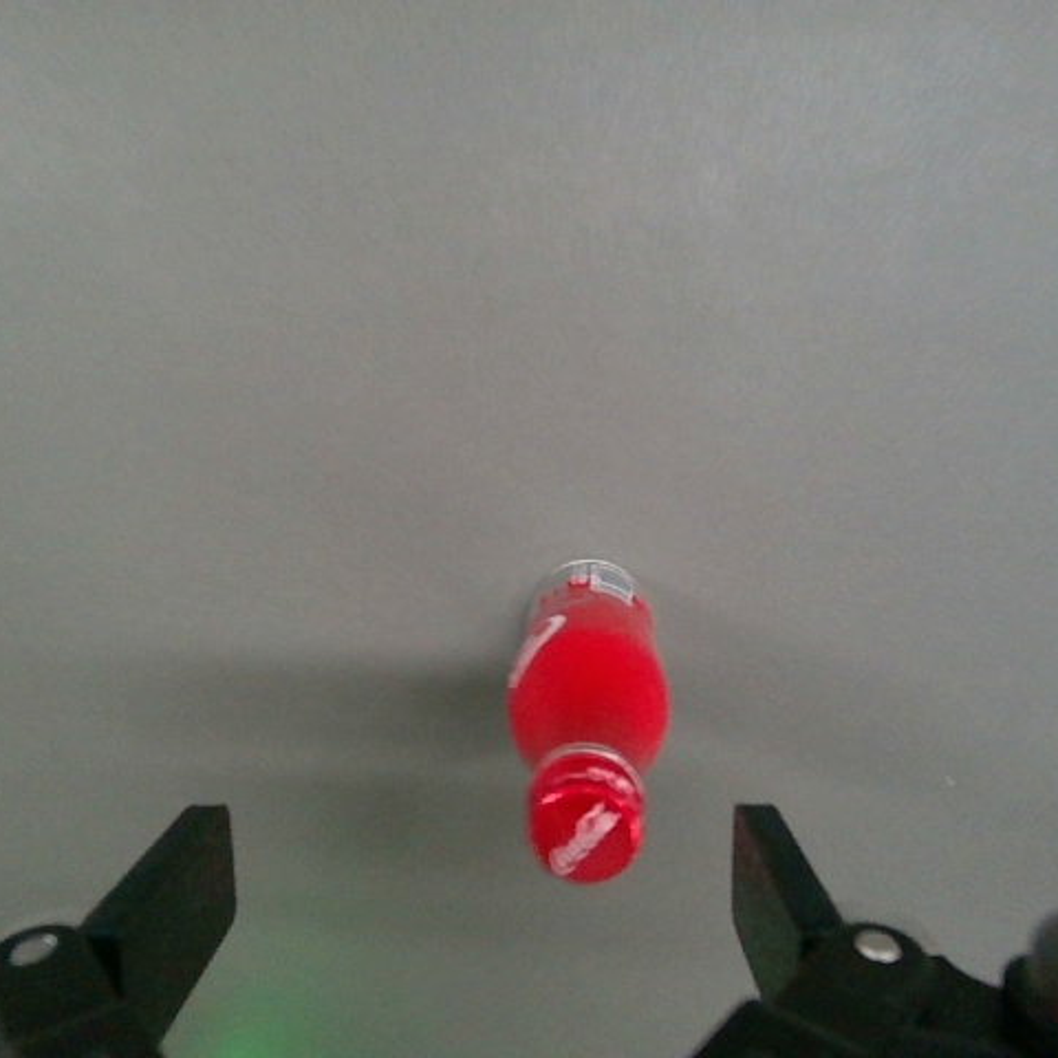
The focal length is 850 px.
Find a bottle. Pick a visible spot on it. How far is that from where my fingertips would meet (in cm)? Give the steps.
Where the fingertips would meet: pixel (472, 822), depth: about 15.5 cm
Bottle: pixel (587, 688), depth: about 23.7 cm
Ahead = object depth - fingertip depth = 23.7 - 15.5 = 8.2 cm
Right of the fingertips: about 2.7 cm
Down from the fingertips: about -0.9 cm
Distance = sqrt(ahead^2 + right^2 + down^2) = sqrt(8.2^2 + 2.7^2 + (-0.9)^2) = 8.7 cm
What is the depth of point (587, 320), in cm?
35.0
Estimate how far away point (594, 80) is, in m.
0.333
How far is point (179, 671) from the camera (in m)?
0.387
